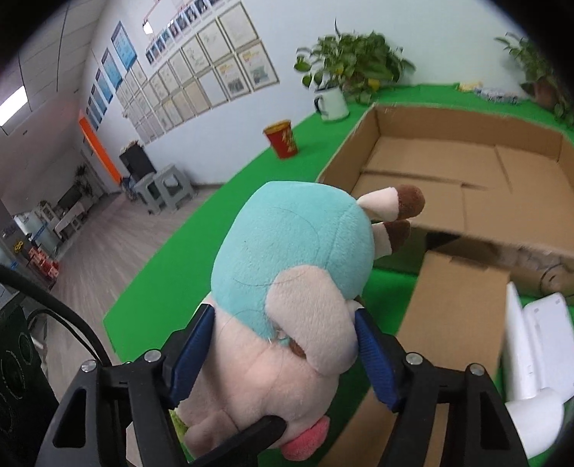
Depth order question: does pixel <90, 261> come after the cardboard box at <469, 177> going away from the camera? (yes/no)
yes
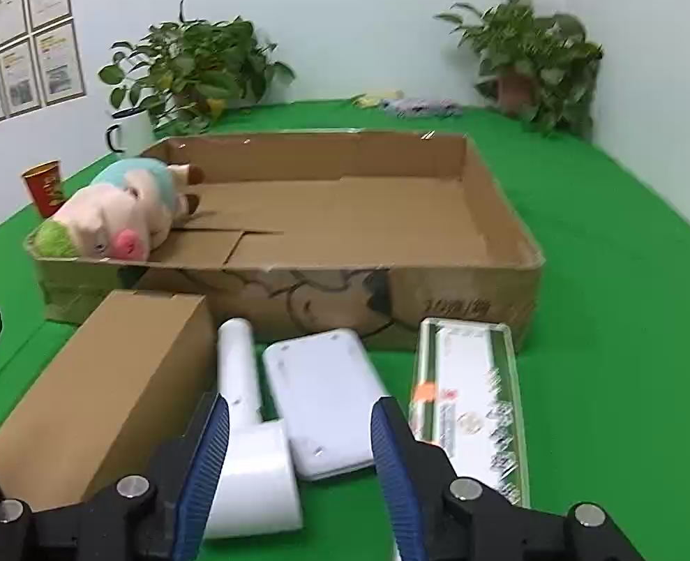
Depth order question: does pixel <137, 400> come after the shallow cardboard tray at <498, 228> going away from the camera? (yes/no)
no
